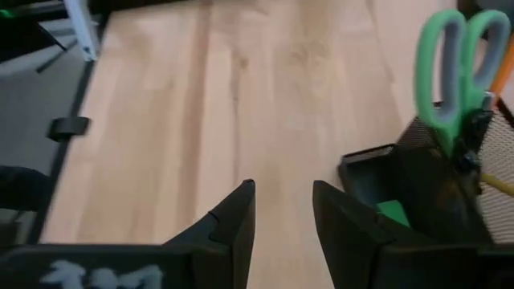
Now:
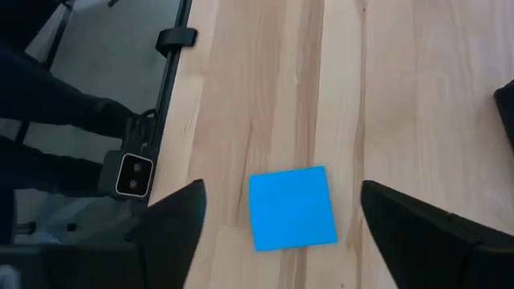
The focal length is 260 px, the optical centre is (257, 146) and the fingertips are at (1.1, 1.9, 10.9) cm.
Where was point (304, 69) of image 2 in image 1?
[187, 154]
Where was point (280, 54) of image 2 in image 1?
[166, 141]
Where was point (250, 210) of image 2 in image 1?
out of view
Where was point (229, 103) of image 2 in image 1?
[116, 191]
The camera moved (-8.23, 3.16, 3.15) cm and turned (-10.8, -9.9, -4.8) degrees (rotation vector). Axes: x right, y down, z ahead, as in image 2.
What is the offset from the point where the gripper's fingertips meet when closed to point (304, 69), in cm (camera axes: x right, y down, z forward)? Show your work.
Same point in image 1: (187, 154)
Lens distortion: small
Without the rotation = (187, 154) rotated by (10.8, 9.9, 4.8) degrees = (235, 101)
Shift in x = 235 - 304 = -69 px
Pixels from centre = 235 - 257 = -22 px
Depth = (focal length × move right - pixels from centre × move ahead) / shift = (260 × (-8.23) - (-22) × 3.15) / (-69) = (-2139.8 - (-69.3)) / (-69) = -2070.5 / (-69) = 30.0 cm
Right of the camera = (x - centre x) × depth / focal length = (304 - 257) × 30.0 / 260 = 5.4 cm
Down from the camera = (y - centre y) × depth / focal length = (69 - 146) × 30.0 / 260 = -8.9 cm
From the fingertips = (right, down, depth) - fingertips = (5.4, -8.9, 30.0) - (1.1, 1.9, 10.9) = (4.3, -10.8, 19.1) cm
Between the fingers? no
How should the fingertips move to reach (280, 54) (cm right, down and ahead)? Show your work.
Same point in image 1: (166, 141)
Lens distortion: small
Without the rotation = (166, 141) rotated by (10.8, 9.9, 4.8) degrees = (215, 87)
Shift in x = 215 - 280 = -65 px
Pixels from centre = 215 - 257 = -42 px
Depth = (focal length × move right - pixels from centre × move ahead) / shift = (260 × (-8.23) - (-42) × 3.15) / (-65) = (-2139.8 - (-132.3)) / (-65) = -2007.5 / (-65) = 30.9 cm
Right of the camera = (x - centre x) × depth / focal length = (280 - 257) × 30.9 / 260 = 2.7 cm
Down from the camera = (y - centre y) × depth / focal length = (54 - 146) × 30.9 / 260 = -10.9 cm
From the fingertips = (right, down, depth) - fingertips = (2.7, -10.9, 30.9) - (1.1, 1.9, 10.9) = (1.6, -12.8, 20.0) cm
Between the fingers? no
